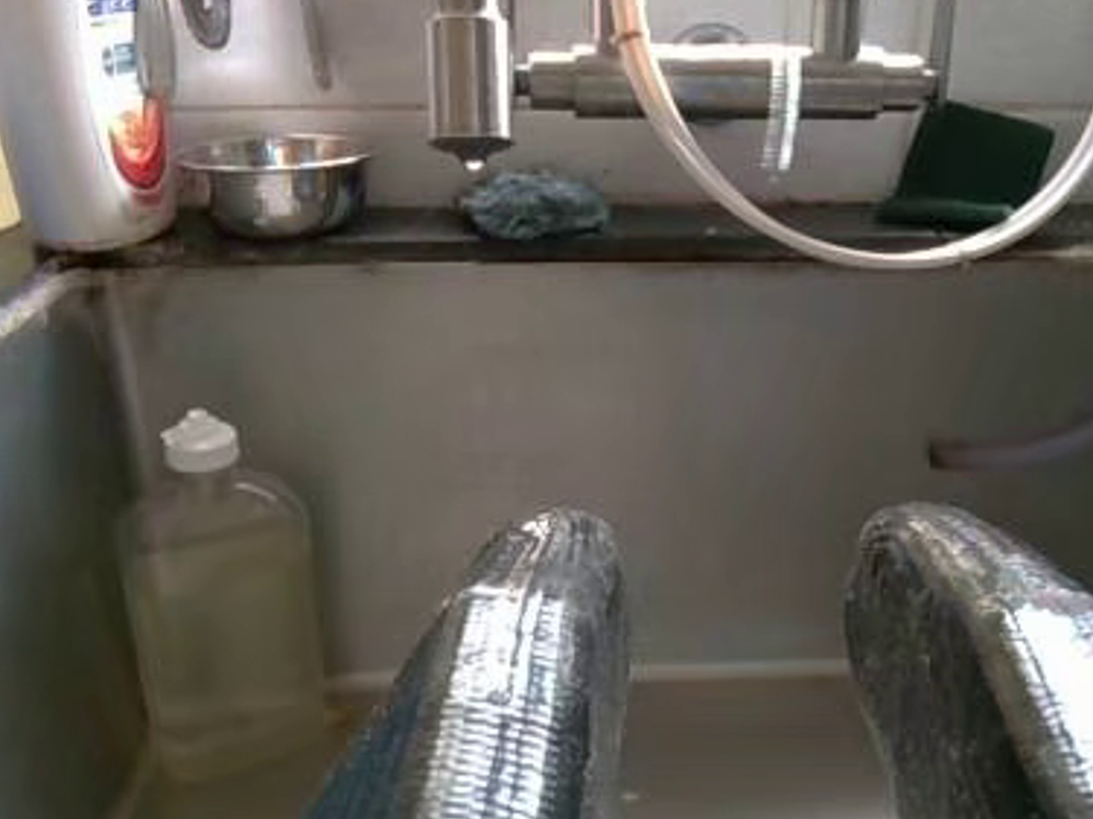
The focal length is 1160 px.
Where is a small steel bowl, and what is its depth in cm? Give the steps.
Pixel: (278, 187)
Opposite edges: (198, 193), (361, 182)
Span in pixels = √((361 − 198)² + (193 − 182)²) = 163 px
True span ≈ 7.0 cm
Distance = focal length × true span ÷ span in pixels = 1160 × 7.0 ÷ 163 = 49.8 cm
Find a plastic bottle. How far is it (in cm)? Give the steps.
Pixel: (214, 546)
Opposite edges: (130, 605), (309, 579)
Span in pixels = √((309 − 130)² + (605 − 579)²) = 181 px
True span ≈ 7.4 cm
Distance = focal length × true span ÷ span in pixels = 1160 × 7.4 ÷ 181 = 47.4 cm
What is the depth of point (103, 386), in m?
0.491
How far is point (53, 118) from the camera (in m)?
0.458
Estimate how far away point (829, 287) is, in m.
0.529
